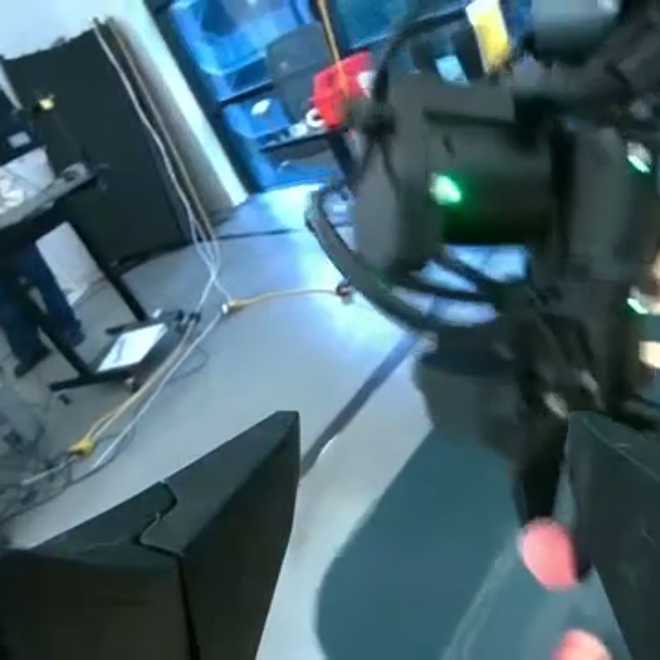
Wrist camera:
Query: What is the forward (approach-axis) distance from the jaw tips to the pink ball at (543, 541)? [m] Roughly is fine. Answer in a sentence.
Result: The approach-axis offset between the TCP and the pink ball at (543, 541) is 0.14 meters.
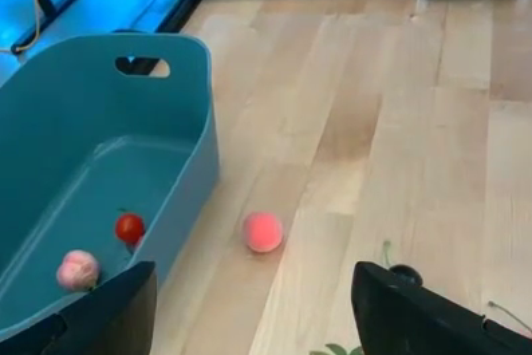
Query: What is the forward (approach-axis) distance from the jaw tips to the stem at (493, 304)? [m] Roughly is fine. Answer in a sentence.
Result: The approach-axis offset between the TCP and the stem at (493, 304) is 0.15 meters.
